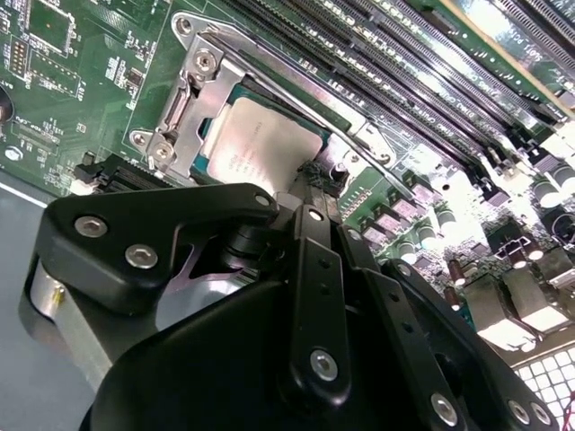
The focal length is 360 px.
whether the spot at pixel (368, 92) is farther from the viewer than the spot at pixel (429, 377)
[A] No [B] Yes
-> [B]
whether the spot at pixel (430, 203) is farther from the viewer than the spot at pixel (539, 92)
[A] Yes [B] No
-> [A]
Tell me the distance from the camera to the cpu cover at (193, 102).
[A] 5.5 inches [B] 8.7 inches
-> [A]
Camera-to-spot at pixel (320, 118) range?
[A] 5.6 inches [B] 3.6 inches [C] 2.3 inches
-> [A]
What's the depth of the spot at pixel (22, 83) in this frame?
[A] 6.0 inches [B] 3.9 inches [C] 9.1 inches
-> [A]
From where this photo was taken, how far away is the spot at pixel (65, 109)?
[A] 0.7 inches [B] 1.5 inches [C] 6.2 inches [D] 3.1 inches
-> [C]
